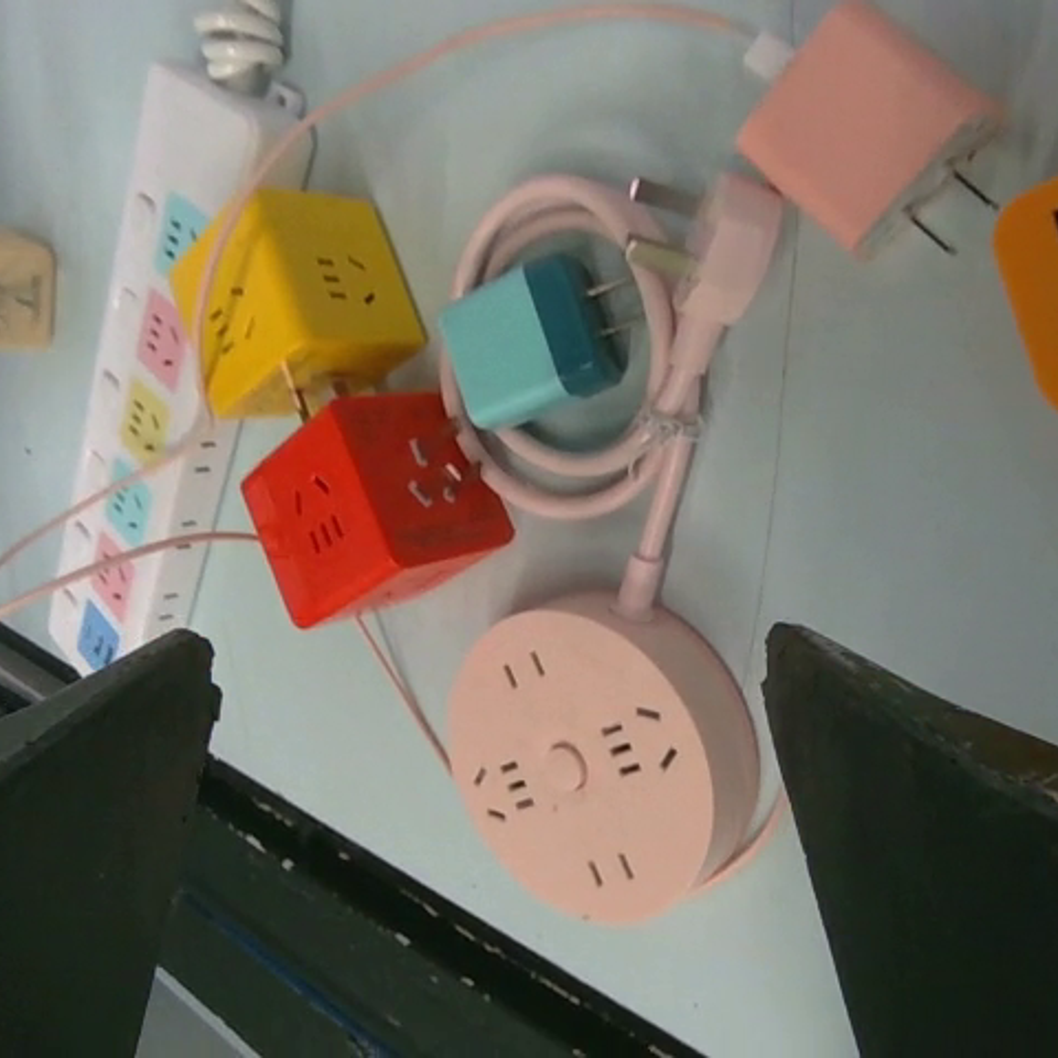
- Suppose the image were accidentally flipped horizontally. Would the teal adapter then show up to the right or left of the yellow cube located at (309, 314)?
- left
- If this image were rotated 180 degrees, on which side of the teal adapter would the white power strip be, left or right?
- right
